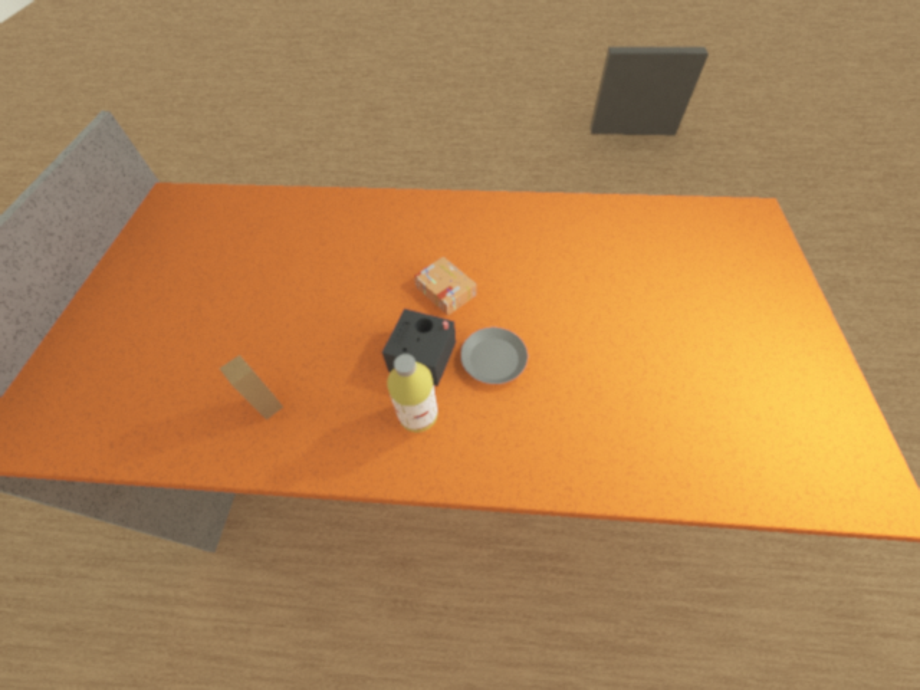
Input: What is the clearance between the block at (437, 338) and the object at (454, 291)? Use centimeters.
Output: 5.6 cm
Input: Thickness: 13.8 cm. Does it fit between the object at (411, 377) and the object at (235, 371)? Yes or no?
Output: Yes
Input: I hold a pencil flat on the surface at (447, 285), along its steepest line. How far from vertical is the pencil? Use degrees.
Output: 90 degrees
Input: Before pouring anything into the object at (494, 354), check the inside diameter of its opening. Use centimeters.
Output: 12.2 cm
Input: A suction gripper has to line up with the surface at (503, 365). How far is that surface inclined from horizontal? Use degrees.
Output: 0 degrees
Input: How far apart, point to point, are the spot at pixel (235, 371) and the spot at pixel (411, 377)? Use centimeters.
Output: 27.9 cm
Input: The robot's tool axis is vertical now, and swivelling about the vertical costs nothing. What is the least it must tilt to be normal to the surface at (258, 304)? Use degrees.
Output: 0 degrees
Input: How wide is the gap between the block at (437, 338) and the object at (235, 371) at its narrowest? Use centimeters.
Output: 19.5 cm
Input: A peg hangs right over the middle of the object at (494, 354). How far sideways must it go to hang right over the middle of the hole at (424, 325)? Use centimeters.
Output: 13.2 cm
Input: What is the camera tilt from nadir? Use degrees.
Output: 33 degrees
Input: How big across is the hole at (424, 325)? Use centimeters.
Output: 3.4 cm
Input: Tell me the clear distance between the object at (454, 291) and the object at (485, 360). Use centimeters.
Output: 7.6 cm
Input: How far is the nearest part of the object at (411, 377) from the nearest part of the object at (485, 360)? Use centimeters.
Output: 8.1 cm
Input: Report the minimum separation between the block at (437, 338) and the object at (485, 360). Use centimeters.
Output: 1.9 cm
